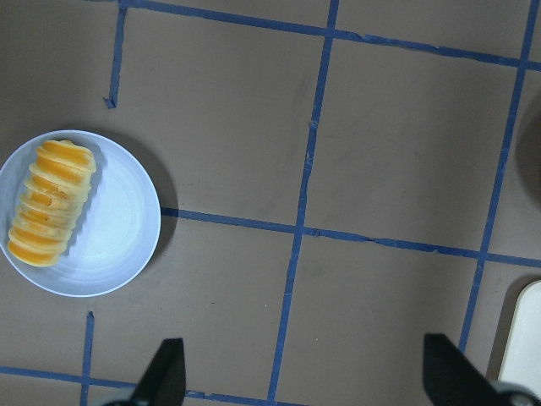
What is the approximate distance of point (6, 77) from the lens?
470 mm

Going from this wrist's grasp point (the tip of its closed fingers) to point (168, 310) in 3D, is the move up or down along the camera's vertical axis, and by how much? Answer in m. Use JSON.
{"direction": "down", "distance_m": 0.082}

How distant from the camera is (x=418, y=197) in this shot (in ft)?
1.623

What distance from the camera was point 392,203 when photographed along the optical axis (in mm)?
495

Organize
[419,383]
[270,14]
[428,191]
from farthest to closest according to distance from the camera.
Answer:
[419,383], [428,191], [270,14]

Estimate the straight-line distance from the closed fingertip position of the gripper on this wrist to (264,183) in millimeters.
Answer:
340

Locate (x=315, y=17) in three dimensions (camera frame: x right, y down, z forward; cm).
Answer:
(5.1, -22.0, 46.5)

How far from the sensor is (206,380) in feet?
1.714

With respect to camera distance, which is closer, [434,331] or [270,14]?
[270,14]

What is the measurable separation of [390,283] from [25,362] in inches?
19.32

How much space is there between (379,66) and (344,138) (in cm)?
9.4

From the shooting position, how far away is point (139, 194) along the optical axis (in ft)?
1.590

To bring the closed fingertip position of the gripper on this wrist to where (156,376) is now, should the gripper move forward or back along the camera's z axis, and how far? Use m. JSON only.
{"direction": "back", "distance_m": 0.042}

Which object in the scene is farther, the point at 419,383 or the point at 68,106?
the point at 419,383

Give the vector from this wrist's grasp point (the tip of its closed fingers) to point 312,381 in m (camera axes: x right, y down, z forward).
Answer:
(0.042, 0.181, 0.365)

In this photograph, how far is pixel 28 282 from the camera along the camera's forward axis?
0.503 m

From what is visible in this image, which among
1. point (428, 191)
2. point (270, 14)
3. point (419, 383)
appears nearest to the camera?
point (270, 14)

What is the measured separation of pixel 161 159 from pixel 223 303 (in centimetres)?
19.9

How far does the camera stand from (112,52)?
467 millimetres

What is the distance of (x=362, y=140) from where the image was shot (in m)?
0.485

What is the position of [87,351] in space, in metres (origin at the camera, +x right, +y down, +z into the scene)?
(-0.243, 0.195, 0.515)

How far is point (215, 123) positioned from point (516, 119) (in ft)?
1.216

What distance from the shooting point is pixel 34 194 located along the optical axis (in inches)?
17.34

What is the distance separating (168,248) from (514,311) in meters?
0.458

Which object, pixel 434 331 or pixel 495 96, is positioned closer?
pixel 495 96

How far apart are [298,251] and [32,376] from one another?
0.391 metres

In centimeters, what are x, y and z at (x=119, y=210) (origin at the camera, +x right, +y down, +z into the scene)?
(-19.0, 0.9, 49.0)
